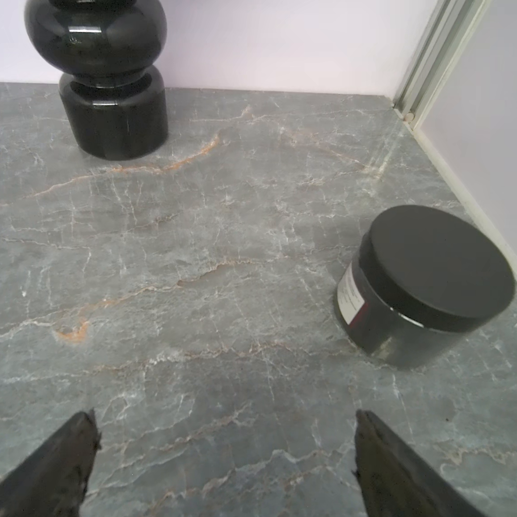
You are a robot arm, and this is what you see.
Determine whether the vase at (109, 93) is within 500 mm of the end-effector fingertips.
yep
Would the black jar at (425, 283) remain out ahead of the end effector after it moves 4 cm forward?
yep
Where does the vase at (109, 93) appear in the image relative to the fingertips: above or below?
above
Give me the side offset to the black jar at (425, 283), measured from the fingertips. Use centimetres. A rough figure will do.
right by 10 cm
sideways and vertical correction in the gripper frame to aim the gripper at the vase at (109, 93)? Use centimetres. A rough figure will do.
left by 9 cm; up by 9 cm
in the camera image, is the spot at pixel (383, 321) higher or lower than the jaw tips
higher
